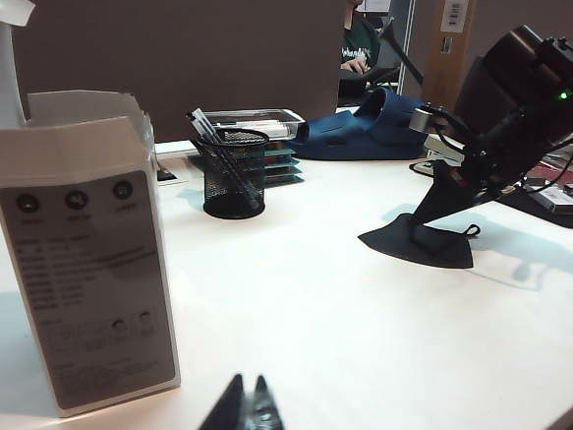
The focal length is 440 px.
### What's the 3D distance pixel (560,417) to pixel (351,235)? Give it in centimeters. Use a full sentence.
The straight-line distance between pixel (560,417) and pixel (351,235) is 28.7 centimeters.

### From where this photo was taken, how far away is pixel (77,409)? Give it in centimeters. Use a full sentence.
Pixel (77,409) lies at roughly 29.3 centimeters from the camera.

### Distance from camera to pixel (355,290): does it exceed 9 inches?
Yes.

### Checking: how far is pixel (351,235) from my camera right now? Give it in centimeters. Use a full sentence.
In camera coordinates, pixel (351,235) has a depth of 54.7 centimeters.

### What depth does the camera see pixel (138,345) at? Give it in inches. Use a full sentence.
Seen from the camera, pixel (138,345) lies at a depth of 11.3 inches.

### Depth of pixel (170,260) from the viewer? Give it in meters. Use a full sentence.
The estimated depth of pixel (170,260) from the camera is 0.477 meters.

